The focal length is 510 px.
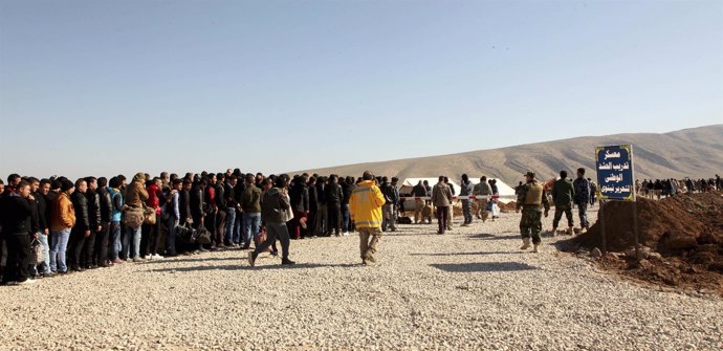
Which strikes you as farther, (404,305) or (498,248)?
(498,248)

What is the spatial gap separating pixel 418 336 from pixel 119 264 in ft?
26.0

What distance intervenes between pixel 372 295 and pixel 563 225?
13.6 m

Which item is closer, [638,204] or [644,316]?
[644,316]

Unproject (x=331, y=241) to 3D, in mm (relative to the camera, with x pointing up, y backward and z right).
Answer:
(-1944, -15117, -879)

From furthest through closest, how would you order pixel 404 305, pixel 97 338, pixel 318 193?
pixel 318 193 > pixel 404 305 > pixel 97 338

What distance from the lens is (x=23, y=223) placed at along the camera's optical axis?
8.84m

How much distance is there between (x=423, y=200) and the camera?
21875 millimetres

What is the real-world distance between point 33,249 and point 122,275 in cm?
155

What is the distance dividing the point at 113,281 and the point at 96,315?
101 inches

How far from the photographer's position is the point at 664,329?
5746 millimetres

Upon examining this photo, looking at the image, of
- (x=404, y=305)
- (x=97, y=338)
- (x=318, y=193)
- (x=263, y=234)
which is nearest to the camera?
(x=97, y=338)

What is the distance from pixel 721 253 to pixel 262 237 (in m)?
10.0

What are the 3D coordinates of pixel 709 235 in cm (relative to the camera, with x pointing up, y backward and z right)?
(-131, -1126, 764)

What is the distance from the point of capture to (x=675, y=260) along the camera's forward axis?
1045 centimetres

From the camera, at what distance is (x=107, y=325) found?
20.3 feet

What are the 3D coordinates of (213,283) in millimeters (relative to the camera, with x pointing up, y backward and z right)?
(-1841, -8758, -2529)

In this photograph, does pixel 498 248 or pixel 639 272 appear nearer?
pixel 639 272

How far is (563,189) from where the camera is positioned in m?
14.7

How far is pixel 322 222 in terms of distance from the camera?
55.2 ft

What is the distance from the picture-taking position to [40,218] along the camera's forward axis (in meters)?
9.33

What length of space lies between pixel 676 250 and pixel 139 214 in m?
11.7

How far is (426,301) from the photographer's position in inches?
282
